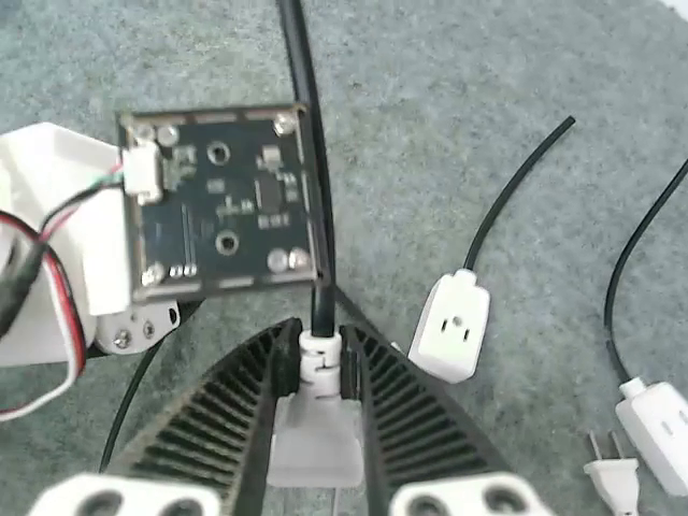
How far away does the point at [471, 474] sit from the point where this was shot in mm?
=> 81
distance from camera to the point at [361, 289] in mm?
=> 264
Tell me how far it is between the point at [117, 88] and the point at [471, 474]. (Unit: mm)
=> 288
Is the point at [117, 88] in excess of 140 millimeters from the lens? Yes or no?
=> Yes.
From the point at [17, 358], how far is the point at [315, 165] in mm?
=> 100
